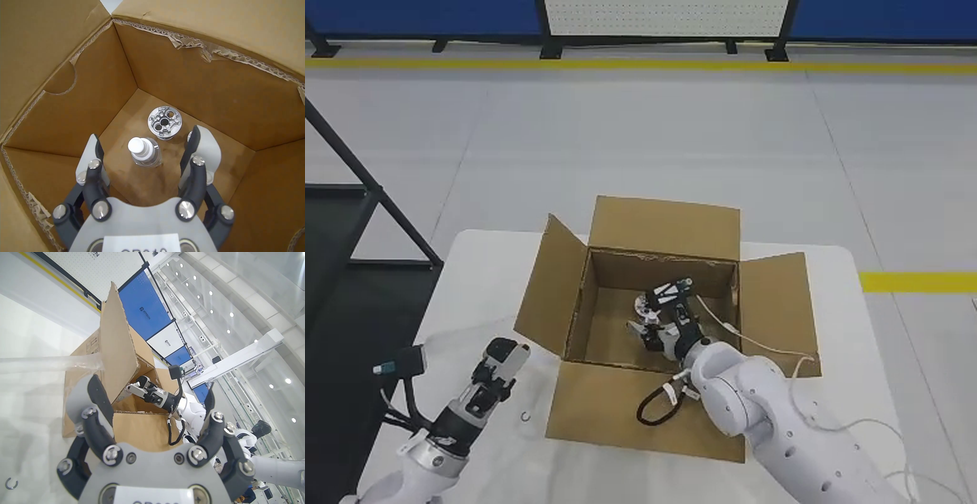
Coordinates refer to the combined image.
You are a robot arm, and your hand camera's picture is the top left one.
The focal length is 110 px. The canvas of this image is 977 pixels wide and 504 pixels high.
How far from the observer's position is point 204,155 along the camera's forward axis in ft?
0.28

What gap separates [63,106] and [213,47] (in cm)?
21.5

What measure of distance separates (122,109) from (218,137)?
0.22m

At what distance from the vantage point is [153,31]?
0.449 ft

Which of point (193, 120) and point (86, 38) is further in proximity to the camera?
point (193, 120)

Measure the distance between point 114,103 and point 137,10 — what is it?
17.0 centimetres

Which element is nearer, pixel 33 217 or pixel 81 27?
pixel 33 217

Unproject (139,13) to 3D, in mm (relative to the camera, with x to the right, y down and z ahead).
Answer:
(-9, -151, 141)

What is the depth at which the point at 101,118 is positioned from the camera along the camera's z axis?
255 millimetres

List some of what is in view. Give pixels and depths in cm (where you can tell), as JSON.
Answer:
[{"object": "clear white-capped bottle", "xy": [143, 153]}, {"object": "corrugated box", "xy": [190, 83], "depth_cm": 16.9}]

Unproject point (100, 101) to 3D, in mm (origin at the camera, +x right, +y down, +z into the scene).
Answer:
(-93, -51, 227)

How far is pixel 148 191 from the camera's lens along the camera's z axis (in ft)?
0.73

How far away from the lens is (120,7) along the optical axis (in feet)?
0.50

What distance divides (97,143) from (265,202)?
202 millimetres

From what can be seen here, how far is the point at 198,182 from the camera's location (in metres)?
0.07

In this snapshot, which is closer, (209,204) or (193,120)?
(209,204)

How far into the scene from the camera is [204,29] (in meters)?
0.11

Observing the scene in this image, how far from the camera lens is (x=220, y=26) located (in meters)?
0.11
